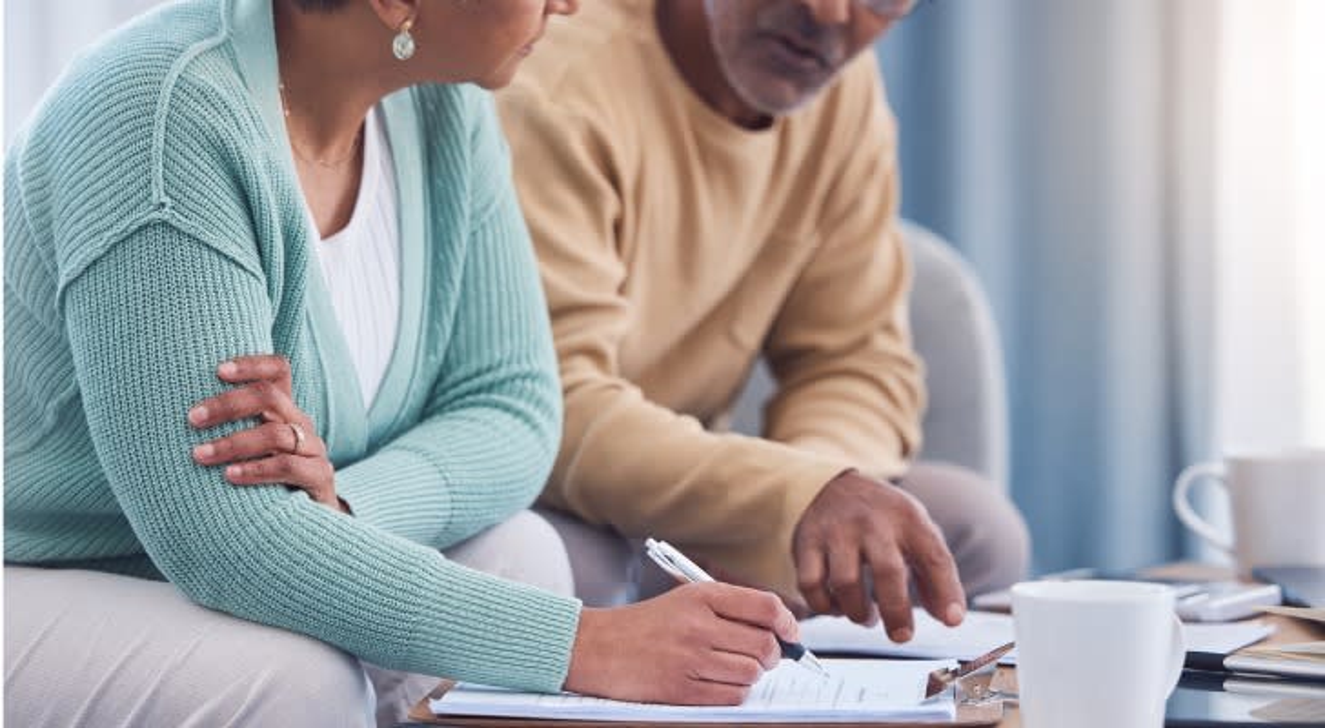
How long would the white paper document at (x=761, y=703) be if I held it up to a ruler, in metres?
0.284 metres
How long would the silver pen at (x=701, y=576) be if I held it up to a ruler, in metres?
0.131 metres
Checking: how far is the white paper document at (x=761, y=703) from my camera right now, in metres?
1.362 metres
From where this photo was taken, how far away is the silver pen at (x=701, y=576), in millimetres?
1443 millimetres
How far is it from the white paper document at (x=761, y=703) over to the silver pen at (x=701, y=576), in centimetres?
10.7 centimetres
